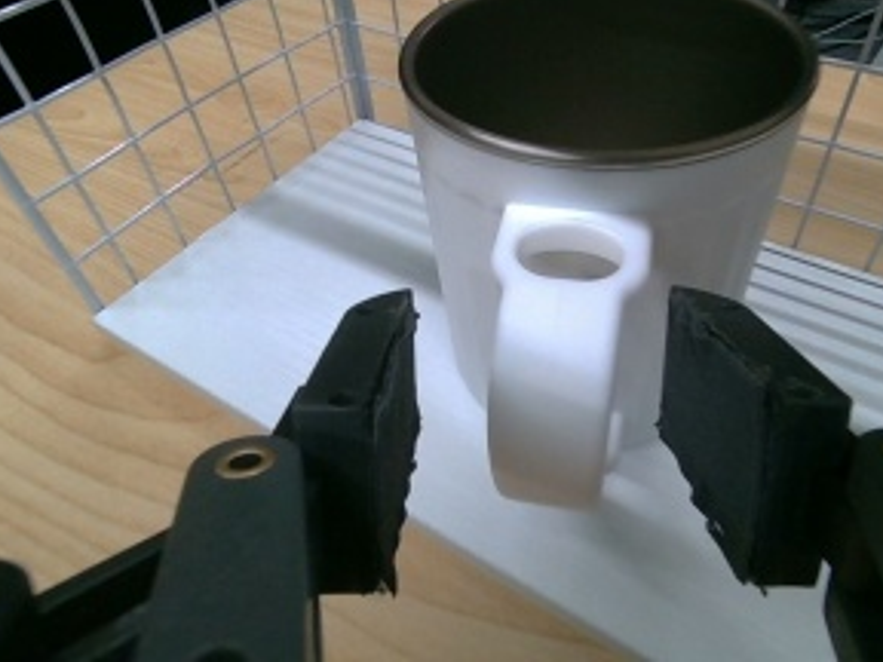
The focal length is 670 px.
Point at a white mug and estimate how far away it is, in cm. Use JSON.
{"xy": [608, 87], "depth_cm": 18.6}
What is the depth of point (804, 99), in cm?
12.2
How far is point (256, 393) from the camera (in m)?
0.214
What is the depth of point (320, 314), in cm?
23.8
